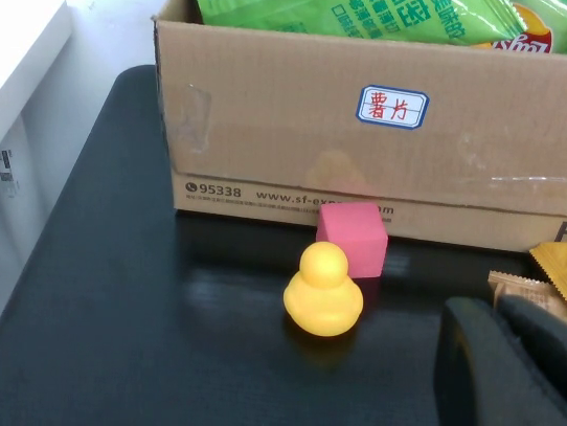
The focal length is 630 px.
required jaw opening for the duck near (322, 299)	44 mm
